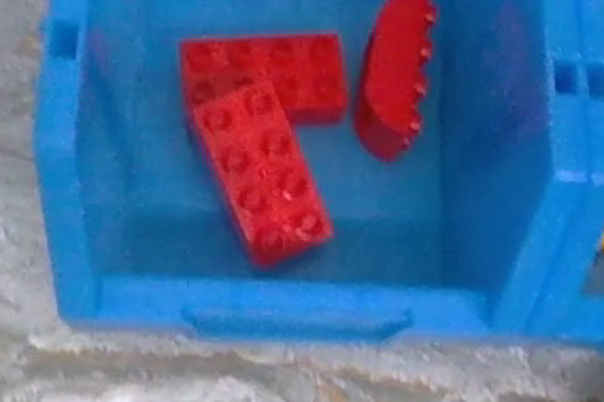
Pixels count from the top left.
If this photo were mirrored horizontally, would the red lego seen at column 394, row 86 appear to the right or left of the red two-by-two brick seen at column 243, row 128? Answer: left
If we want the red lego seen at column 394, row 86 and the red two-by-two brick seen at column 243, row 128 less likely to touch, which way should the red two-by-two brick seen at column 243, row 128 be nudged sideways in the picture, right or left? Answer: left
